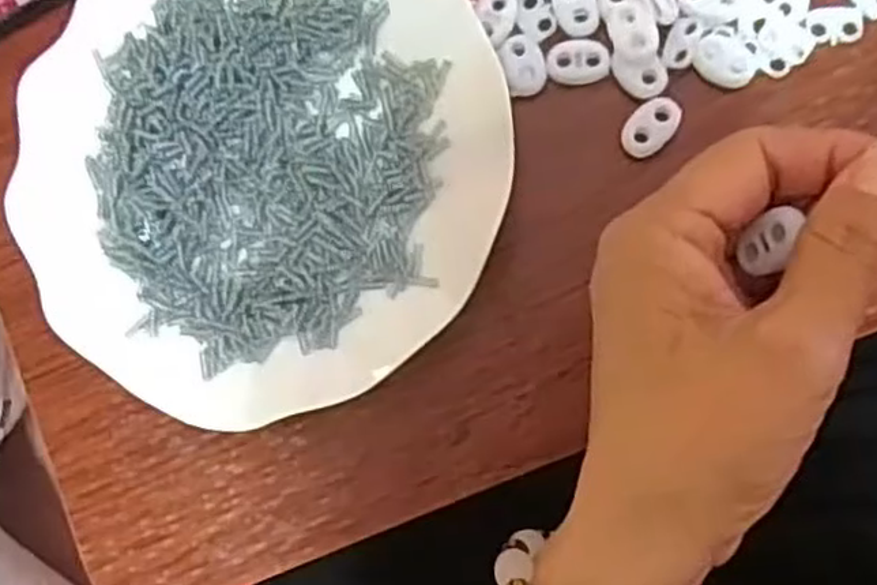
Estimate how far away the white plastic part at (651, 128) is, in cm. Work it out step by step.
Endpoints: (625, 153), (676, 102)
True size ≈ 2.6 cm
Size in pixels = √((676 - 625)² + (153 - 102)²) = 72 px
Focal length ≈ 900 px
Depth = focal length · true size / size in pixels = 900 · 2.6 / 72 = 32.5 cm
